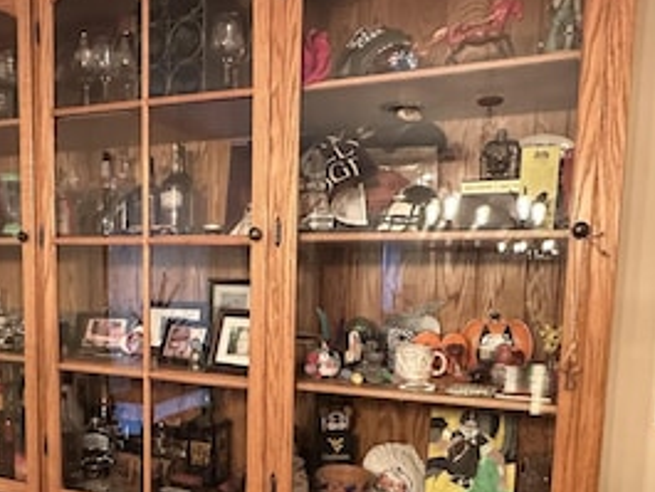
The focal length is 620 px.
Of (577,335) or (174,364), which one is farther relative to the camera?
(174,364)

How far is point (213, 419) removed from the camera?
1684mm

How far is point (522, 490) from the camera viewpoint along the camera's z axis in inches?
57.9

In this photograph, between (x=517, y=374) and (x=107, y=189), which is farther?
(x=107, y=189)

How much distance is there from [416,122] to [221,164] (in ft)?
1.71

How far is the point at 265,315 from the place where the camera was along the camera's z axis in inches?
57.7

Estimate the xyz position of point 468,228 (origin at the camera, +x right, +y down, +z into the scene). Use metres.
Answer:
(0.31, -0.02, 1.50)

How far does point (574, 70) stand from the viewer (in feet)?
4.51

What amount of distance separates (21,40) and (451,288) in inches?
53.4

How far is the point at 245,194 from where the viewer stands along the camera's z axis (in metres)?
1.64

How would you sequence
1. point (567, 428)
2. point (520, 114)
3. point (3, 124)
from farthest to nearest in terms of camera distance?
point (3, 124)
point (520, 114)
point (567, 428)

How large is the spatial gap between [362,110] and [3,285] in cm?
128

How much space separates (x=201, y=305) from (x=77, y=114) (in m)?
0.63

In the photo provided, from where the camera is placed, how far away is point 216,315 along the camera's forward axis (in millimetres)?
1689

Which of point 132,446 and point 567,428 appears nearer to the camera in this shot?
point 567,428

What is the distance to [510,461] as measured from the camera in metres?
1.50

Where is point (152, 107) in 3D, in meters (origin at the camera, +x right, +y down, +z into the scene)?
(-0.47, -0.35, 1.67)

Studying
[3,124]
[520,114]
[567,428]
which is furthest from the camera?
[3,124]

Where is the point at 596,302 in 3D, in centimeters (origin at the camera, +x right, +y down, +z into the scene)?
(52, 12, 128)

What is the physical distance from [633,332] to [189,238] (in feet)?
3.80

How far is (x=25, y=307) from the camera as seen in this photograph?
1.73m

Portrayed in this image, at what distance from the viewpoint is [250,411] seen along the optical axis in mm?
1451

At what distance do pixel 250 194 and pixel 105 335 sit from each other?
2.04 ft
